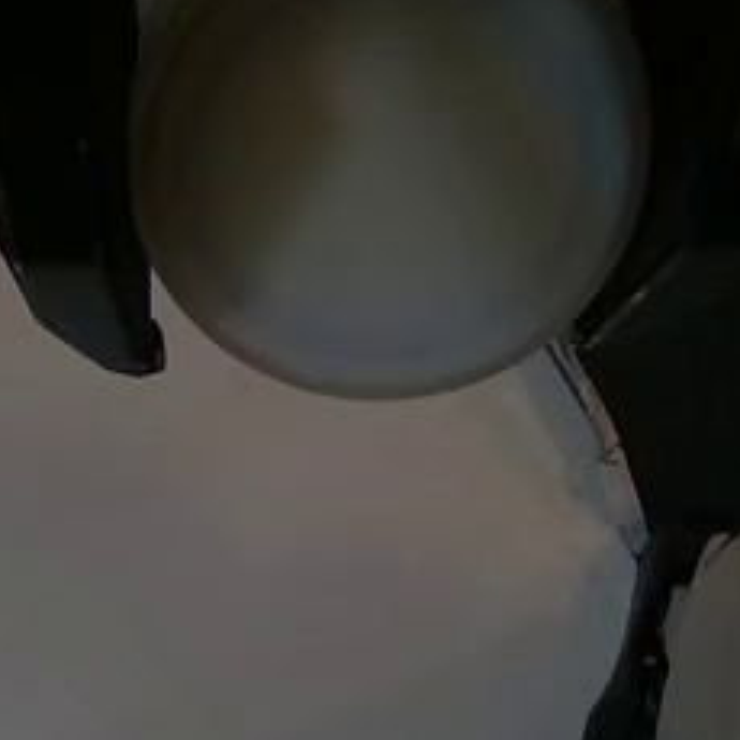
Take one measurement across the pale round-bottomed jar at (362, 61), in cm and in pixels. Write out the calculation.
Actual size ≈ 3.2 cm
Edge pixels: (140, 66), (639, 56)
Size in the image = √((639 - 140)² + (66 - 56)²) = 499 px
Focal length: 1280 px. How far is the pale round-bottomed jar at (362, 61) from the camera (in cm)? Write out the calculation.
Distance from the camera = focal length × actual size / size in the image = 1280 × 3.2 / 499 = 8.2 cm
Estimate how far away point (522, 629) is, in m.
0.587
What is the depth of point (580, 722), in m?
0.573
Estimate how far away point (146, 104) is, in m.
0.084
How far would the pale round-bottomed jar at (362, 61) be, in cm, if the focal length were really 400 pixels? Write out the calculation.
Distance from the camera = focal length × actual size / size in the image = 400 × 3.2 / 499 = 2.6 cm
